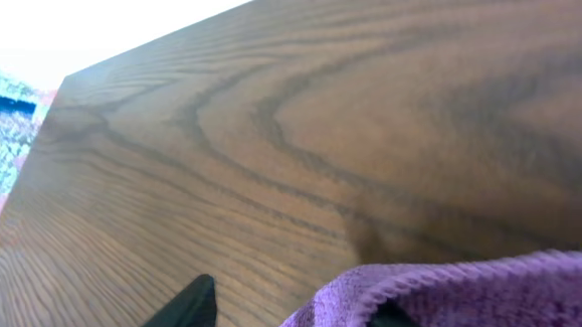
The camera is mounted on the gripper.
Should the end effector go left or right so it's aligned with the pink-purple cloth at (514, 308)? -> right
Tell me the distance from the camera to the pink-purple cloth. I need it in cm. -> approx. 8.6 cm
